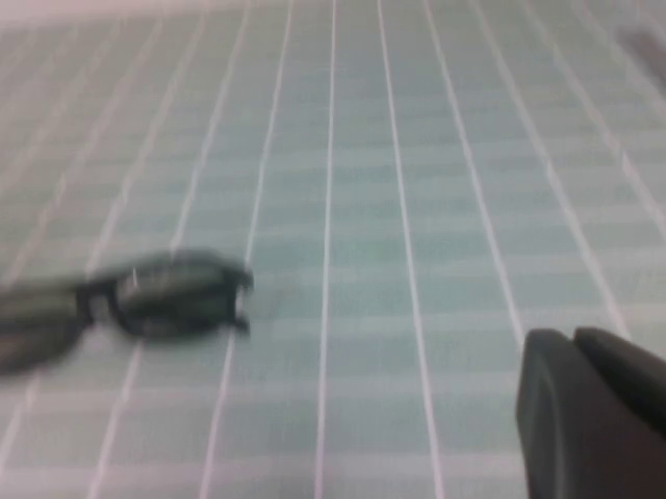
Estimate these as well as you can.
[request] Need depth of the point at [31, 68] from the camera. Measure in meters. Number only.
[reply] 0.645
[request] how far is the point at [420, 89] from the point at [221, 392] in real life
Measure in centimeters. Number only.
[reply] 33.2
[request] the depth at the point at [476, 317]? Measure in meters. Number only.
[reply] 0.329
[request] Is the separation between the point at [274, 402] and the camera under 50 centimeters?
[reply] yes
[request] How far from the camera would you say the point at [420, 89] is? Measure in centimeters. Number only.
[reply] 53.1
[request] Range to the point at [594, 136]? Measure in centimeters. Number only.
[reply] 45.2
